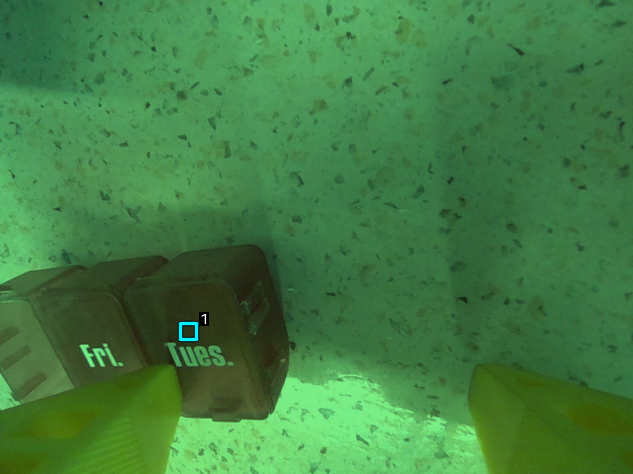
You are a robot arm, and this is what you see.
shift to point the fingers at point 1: Left by 3.0 centimetres and up by 1.7 centimetres.
